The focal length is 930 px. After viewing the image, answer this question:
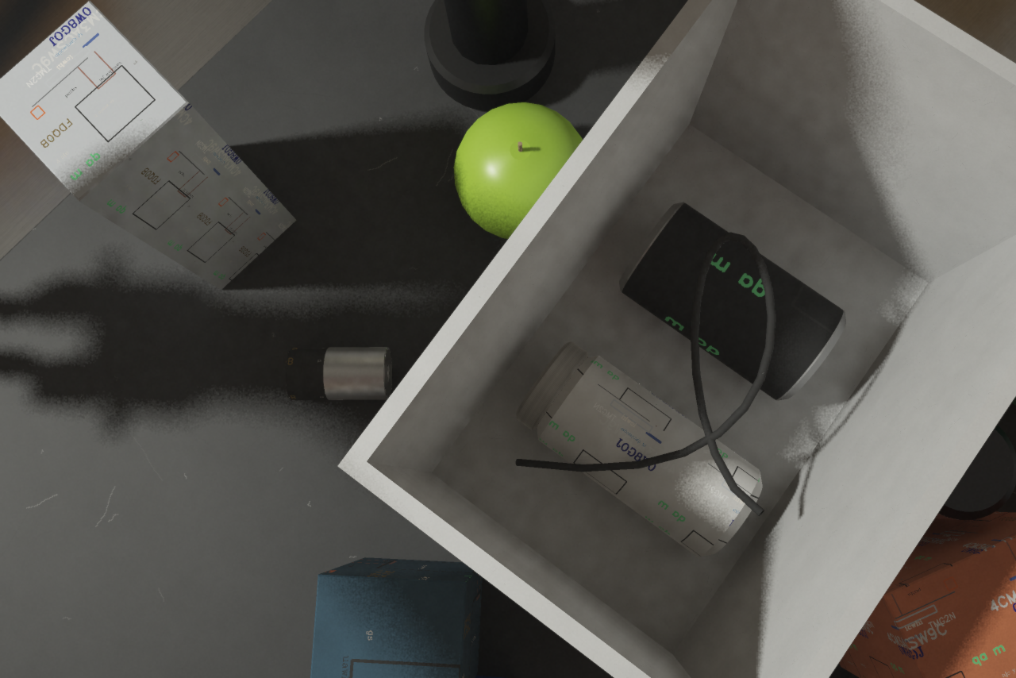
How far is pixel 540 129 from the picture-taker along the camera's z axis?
54.6 cm

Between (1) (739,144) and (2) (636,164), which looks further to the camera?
(1) (739,144)

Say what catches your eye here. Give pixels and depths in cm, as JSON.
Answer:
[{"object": "box", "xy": [138, 149], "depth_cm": 43.2}, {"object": "battery", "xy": [339, 373], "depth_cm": 57.0}]

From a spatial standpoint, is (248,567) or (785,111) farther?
(248,567)

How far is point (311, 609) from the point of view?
0.580m

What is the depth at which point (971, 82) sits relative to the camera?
40.4 centimetres

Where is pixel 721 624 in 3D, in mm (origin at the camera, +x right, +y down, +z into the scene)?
(116, 155, 508)

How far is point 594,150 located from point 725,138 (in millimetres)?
241

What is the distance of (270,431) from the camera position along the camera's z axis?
59.9 centimetres

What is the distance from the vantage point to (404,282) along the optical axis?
61.2 centimetres

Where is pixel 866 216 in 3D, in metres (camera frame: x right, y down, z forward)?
(0.219, -0.075, 0.571)

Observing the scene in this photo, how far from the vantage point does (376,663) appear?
454 millimetres

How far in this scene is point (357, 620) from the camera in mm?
458

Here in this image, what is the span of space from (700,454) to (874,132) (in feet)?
0.640

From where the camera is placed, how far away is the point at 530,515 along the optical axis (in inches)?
22.88

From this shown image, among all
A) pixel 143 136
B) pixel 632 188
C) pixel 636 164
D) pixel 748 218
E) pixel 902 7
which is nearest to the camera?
pixel 902 7

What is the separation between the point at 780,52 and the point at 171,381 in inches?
16.49

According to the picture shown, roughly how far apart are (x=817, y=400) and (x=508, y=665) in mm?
252
